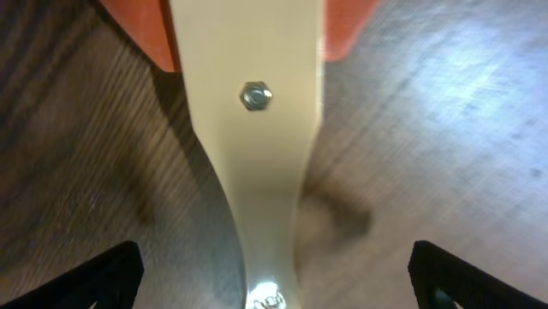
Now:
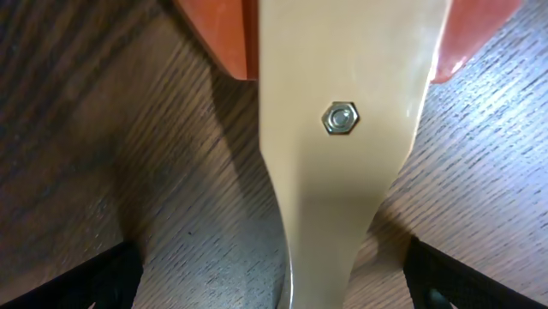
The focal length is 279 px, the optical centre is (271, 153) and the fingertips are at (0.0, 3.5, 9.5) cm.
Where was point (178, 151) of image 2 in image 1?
[132, 143]
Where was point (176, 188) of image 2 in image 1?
[136, 177]
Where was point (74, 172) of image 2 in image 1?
[40, 172]
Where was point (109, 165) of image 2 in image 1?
[71, 161]
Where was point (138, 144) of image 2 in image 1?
[95, 140]
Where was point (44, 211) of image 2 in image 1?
[15, 211]
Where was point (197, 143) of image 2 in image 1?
[148, 135]
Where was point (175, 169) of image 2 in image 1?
[132, 160]
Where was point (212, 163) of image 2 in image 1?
[164, 151]
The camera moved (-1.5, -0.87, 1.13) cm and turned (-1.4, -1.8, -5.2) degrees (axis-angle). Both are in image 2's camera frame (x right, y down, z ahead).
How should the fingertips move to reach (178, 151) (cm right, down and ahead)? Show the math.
In image 1: (132, 143)
Lens distortion: small
With the camera's turn undone = (132, 143) rotated by (1.4, 1.8, 5.2) degrees = (144, 124)
Parallax in x = 144 - 178 = -34 px
Pixels from centre = 144 - 271 = -127 px
Depth = (focal length · move right - pixels from centre · move ahead) / parallax = (279 · (-1.5) - (-127) · 1.13) / (-34) = (-418.5 - (-143.51)) / (-34) = -274.99 / (-34) = 8.1 cm
Right of the camera = (x - centre x) · depth / focal length = (178 - 271) · 8.1 / 279 = -2.7 cm
Down from the camera = (y - centre y) · depth / focal length = (151 - 153) · 8.1 / 279 = -0.1 cm
From the fingertips = (right, down, depth) - fingertips = (-2.7, -0.1, 8.1) - (0.0, 3.5, 9.5) = (-2.7, -3.6, -1.4) cm
Between the fingers? no
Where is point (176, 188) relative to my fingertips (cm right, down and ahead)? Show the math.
In image 1: (136, 177)
Lens distortion: small
With the camera's turn undone = (136, 177) rotated by (1.4, 1.8, 5.2) degrees = (146, 158)
Parallax in x = 146 - 176 = -30 px
Pixels from centre = 146 - 271 = -125 px
Depth = (focal length · move right - pixels from centre · move ahead) / parallax = (279 · (-1.5) - (-125) · 1.13) / (-30) = (-418.5 - (-141.25)) / (-30) = -277.25 / (-30) = 9.2 cm
Right of the camera = (x - centre x) · depth / focal length = (176 - 271) · 9.2 / 279 = -3.1 cm
Down from the camera = (y - centre y) · depth / focal length = (188 - 153) · 9.2 / 279 = 1.2 cm
From the fingertips = (right, down, depth) - fingertips = (-3.1, 1.2, 9.2) - (0.0, 3.5, 9.5) = (-3.1, -2.3, -0.3) cm
Between the fingers? no
